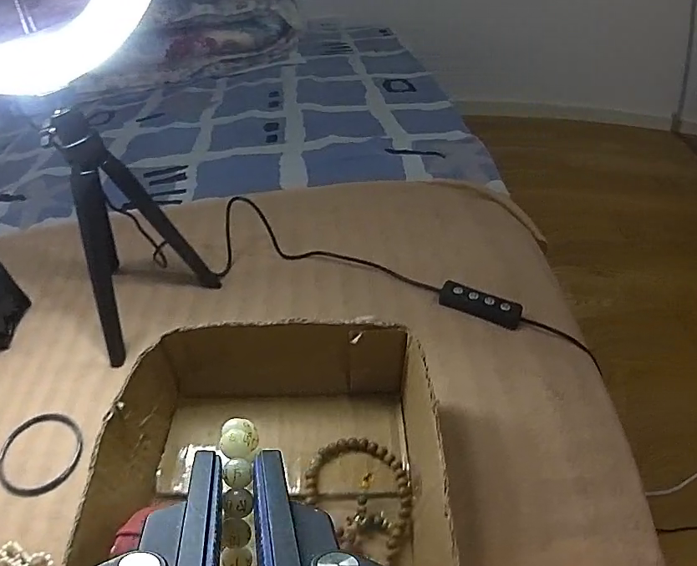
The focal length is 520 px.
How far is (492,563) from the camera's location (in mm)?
252

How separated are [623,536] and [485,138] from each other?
4.512ft

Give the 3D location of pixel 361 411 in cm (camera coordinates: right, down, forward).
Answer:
(1.0, 8.3, 32.6)

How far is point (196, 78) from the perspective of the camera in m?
1.03

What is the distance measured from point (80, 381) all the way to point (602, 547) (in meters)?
0.39

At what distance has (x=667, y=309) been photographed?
0.91m

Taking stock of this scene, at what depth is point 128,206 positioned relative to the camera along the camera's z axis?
0.60 meters

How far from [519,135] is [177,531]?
1.62 metres

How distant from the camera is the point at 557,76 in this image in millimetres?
1556

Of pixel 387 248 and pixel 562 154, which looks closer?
pixel 387 248

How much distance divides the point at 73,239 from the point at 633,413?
33.24 inches

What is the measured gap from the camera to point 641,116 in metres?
1.63

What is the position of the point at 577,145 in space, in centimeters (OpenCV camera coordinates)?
(73.9, -43.8, 148.1)

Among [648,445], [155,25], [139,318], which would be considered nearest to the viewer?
[139,318]

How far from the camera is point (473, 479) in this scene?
297mm

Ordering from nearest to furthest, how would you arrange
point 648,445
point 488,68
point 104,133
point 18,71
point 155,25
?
point 18,71 → point 648,445 → point 104,133 → point 155,25 → point 488,68

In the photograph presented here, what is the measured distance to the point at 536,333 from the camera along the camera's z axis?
39.6 cm

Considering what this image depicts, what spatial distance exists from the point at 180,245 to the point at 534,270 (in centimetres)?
32.1

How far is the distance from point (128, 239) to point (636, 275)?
3.235 feet

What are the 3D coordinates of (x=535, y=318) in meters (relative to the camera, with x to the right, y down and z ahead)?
(0.158, 0.026, 0.410)

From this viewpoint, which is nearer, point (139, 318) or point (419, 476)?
point (419, 476)

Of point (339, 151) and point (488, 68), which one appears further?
point (488, 68)

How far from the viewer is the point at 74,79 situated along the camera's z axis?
0.29m
